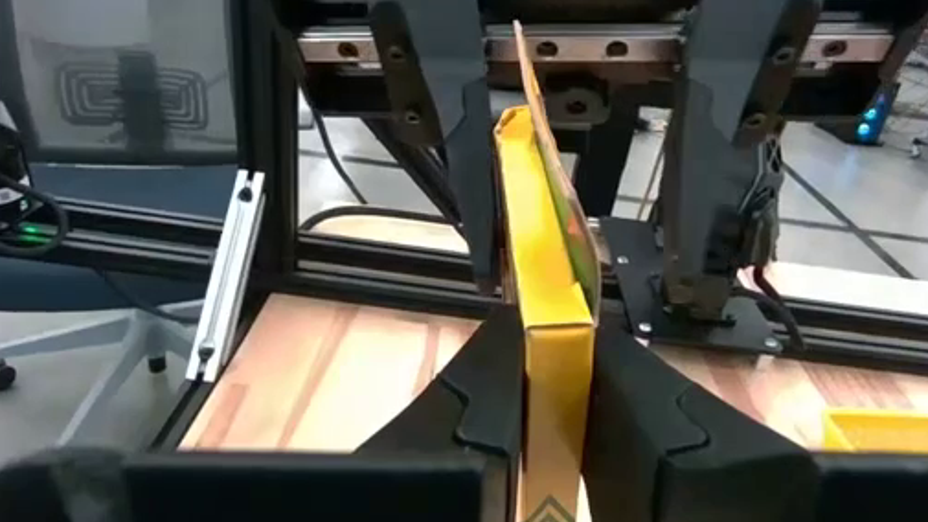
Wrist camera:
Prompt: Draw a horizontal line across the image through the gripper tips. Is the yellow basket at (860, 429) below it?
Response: Yes.

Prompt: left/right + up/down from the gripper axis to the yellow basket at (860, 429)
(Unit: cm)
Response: Shift 22.7 cm to the right and 19.6 cm down.

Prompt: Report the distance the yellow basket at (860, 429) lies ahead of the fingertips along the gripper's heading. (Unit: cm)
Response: Looks like 21.2 cm.

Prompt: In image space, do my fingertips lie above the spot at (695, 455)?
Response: Yes.

